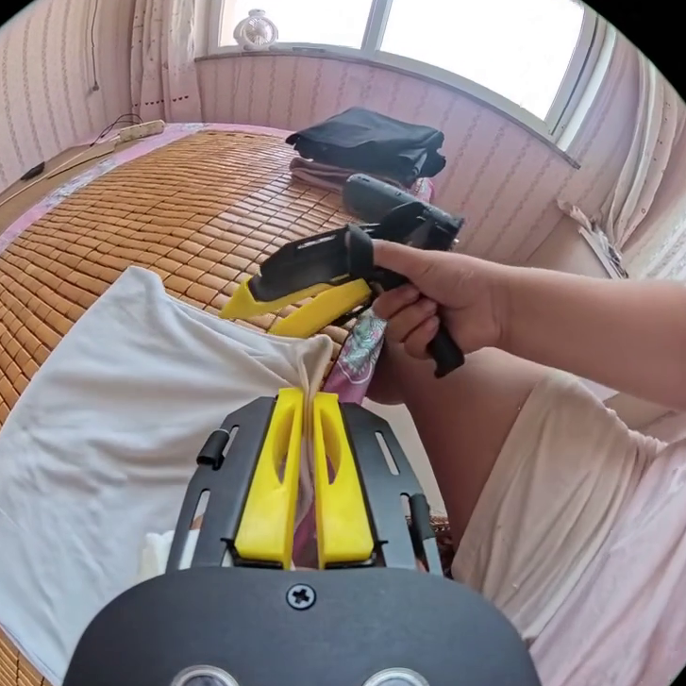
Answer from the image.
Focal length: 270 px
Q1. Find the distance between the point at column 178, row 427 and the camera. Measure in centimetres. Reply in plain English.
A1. Looking through the camera, the point at column 178, row 427 is about 19 cm away.

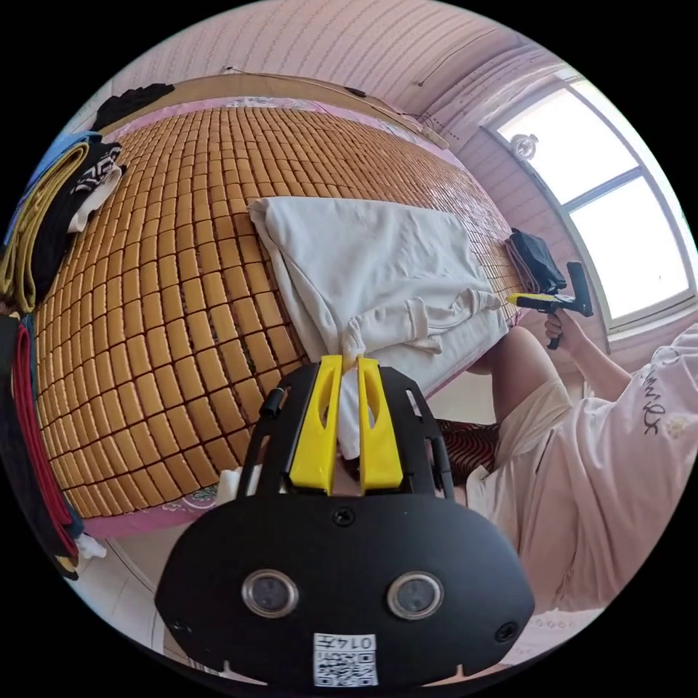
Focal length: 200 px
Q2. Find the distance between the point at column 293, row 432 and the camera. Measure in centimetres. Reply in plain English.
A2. Looking through the camera, the point at column 293, row 432 is about 7 cm away.

